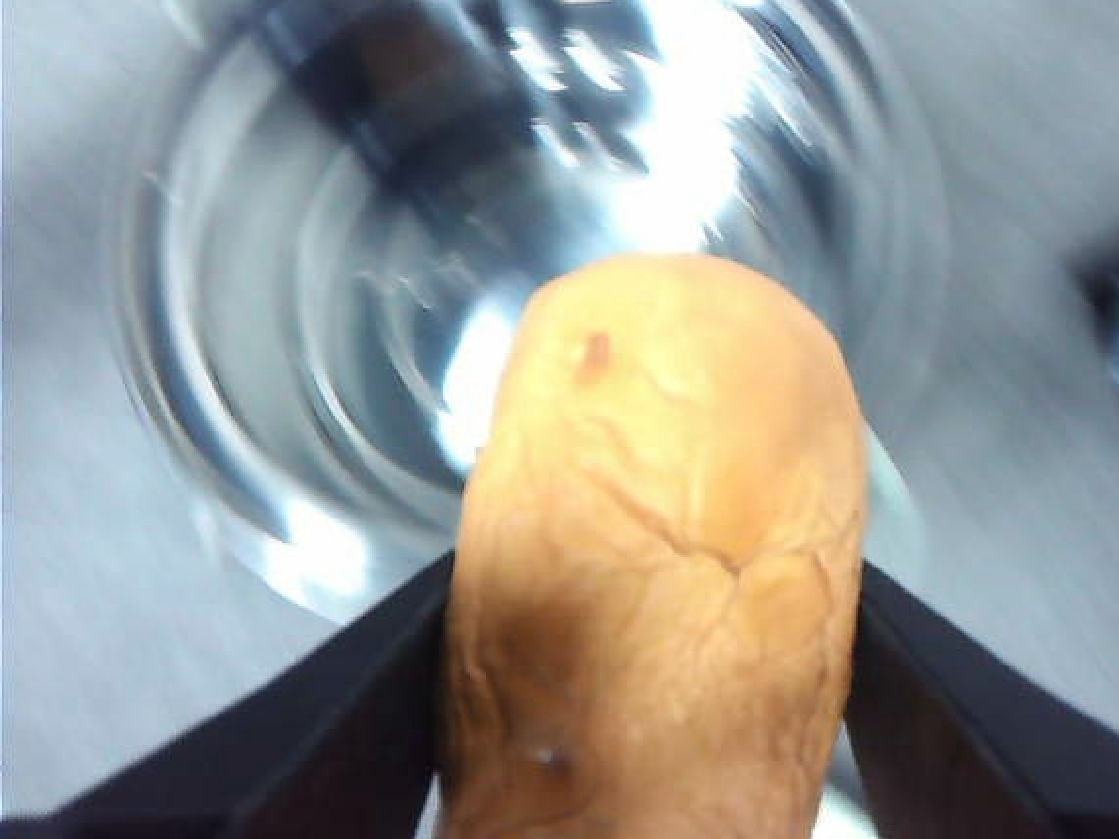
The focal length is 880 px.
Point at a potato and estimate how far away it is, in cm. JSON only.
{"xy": [659, 565], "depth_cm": 9.5}
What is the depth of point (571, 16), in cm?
32.5
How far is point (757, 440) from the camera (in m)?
0.100
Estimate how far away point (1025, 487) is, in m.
0.377
